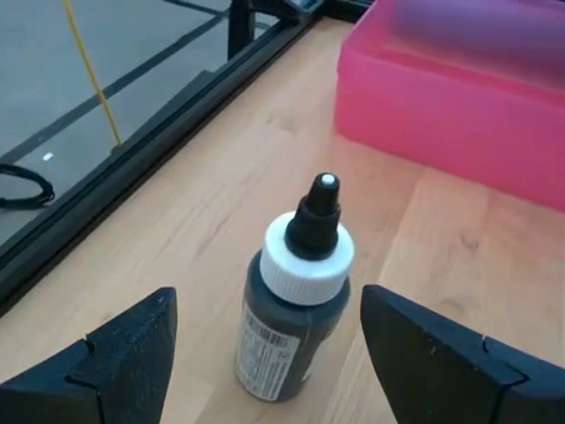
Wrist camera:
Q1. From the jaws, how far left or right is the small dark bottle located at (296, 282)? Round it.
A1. right: 0.01 m

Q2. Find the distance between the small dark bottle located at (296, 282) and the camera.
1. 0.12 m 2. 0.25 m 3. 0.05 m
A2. 1

